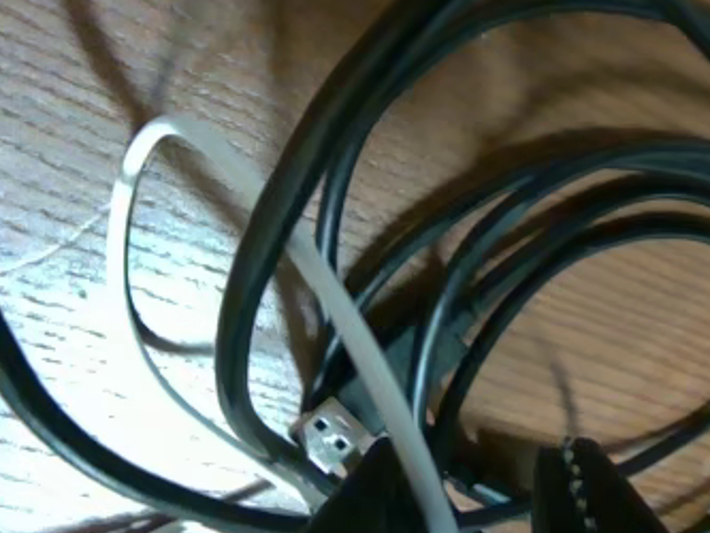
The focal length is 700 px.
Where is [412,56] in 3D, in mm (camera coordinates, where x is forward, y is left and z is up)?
(128, -11, 39)

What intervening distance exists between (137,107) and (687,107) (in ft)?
0.367

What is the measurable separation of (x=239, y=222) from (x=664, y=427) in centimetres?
12.5

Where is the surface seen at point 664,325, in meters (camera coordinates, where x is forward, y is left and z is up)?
(0.166, -0.078, -0.015)

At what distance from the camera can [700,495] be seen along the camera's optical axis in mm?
195

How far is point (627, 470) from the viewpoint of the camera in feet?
0.598

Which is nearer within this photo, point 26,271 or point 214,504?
point 26,271

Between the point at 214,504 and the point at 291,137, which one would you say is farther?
the point at 214,504

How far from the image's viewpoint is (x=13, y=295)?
0.468 feet

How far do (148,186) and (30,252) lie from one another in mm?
24

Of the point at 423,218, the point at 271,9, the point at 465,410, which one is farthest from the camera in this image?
the point at 465,410

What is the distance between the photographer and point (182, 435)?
161 mm

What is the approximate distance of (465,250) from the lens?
0.147 meters

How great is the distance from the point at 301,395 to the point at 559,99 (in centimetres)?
8.5

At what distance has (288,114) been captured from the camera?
5.26 inches

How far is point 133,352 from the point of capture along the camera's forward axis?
0.494 feet

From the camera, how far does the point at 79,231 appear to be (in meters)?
0.139

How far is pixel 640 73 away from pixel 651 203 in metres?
0.031

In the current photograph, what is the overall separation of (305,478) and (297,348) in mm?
28

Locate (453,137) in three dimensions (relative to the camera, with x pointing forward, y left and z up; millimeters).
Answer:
(139, -20, 26)

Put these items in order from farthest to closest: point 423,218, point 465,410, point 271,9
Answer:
point 465,410 > point 423,218 > point 271,9

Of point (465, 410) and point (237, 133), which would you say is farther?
point (465, 410)

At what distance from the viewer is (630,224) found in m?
0.152
